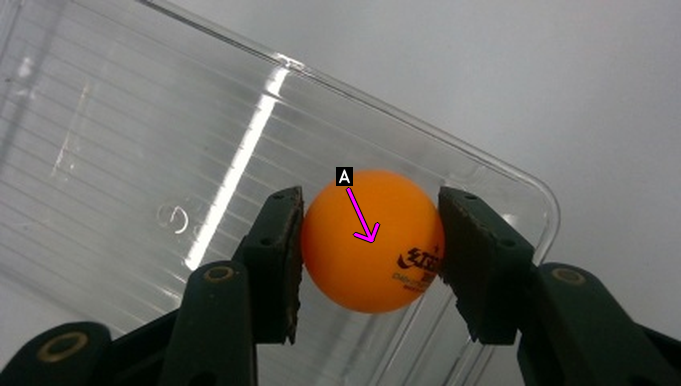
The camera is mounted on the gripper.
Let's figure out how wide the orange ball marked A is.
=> 35 mm
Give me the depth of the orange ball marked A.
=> 78 mm
